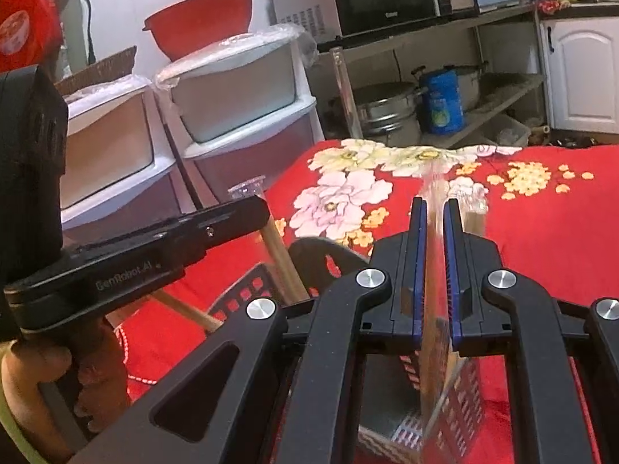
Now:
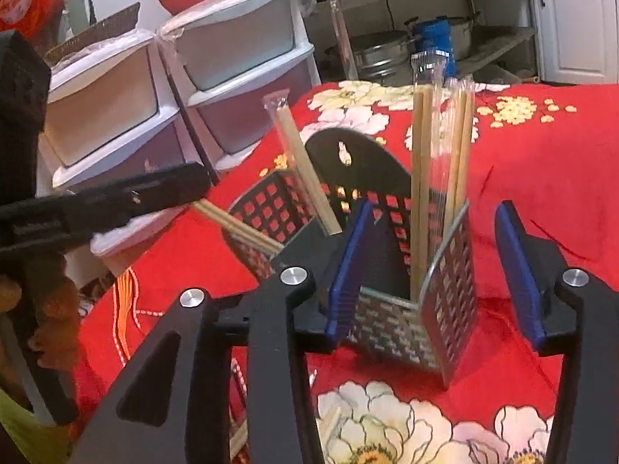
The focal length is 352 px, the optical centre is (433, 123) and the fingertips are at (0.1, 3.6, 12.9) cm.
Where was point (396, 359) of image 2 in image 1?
[396, 463]
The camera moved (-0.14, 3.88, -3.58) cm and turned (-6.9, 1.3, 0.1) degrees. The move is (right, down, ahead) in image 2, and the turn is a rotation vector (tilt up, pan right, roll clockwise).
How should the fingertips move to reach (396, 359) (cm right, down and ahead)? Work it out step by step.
In image 1: (396, 463)
Lens distortion: too large to triangulate
Depth ≈ 21.4 cm
Right of the camera ≈ -2.7 cm
Down from the camera ≈ 17.3 cm
From the fingertips = (right, down, depth) - fingertips = (-2.7, 17.3, 21.4) - (0.1, 3.6, 12.9) = (-2.8, 13.7, 8.5) cm
Between the fingers? no
